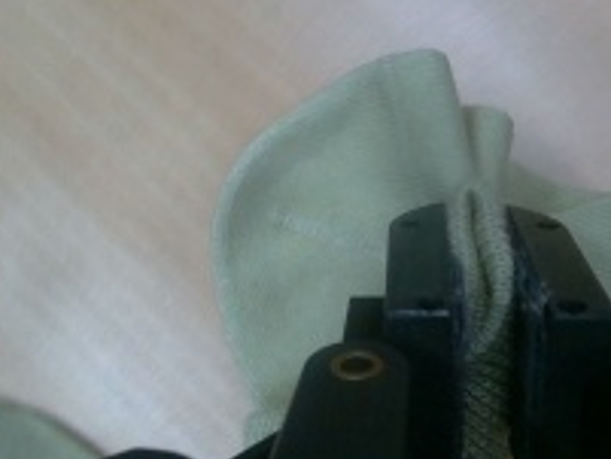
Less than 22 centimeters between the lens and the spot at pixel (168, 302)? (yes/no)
yes
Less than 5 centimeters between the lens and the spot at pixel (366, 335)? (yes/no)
no
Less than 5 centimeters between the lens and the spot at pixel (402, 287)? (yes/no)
no
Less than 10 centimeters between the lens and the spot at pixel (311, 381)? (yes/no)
yes
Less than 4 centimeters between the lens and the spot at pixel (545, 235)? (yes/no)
no
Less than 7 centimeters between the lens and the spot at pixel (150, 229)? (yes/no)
no
